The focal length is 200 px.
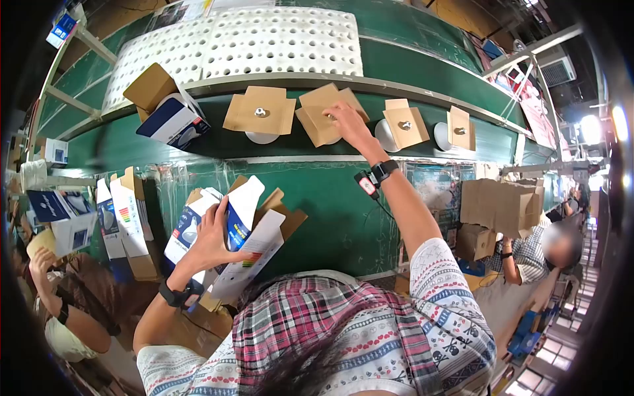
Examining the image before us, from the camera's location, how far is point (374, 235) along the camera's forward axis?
63.1 cm

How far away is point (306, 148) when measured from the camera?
64.2cm

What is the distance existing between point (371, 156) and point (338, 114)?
127 millimetres

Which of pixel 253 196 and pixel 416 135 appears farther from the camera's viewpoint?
pixel 416 135

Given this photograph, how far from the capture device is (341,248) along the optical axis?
618mm

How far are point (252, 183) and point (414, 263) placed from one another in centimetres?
31.8

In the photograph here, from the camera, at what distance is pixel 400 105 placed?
0.533 m

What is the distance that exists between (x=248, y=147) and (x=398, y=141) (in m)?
0.481

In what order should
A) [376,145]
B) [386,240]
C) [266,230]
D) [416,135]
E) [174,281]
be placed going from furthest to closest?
1. [386,240]
2. [416,135]
3. [376,145]
4. [266,230]
5. [174,281]

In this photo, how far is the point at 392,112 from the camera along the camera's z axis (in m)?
0.515

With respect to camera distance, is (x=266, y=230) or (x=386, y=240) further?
(x=386, y=240)

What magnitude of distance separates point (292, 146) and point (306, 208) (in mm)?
208

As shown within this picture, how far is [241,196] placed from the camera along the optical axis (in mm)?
370

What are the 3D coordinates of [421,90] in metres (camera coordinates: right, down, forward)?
(0.380, -0.349, 0.581)

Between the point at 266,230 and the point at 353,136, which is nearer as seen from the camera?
the point at 266,230

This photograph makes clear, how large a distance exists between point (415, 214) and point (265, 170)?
16.48 inches

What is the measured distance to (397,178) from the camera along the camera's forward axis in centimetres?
37.5

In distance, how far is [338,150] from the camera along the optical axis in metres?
0.624

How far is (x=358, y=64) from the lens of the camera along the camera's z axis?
583 millimetres

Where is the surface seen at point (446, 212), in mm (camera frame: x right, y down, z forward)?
(515, 89, 667)

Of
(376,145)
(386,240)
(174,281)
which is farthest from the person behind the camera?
(386,240)

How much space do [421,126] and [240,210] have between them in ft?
1.837

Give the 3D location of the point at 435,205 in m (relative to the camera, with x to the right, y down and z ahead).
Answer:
(0.443, 0.056, 0.648)
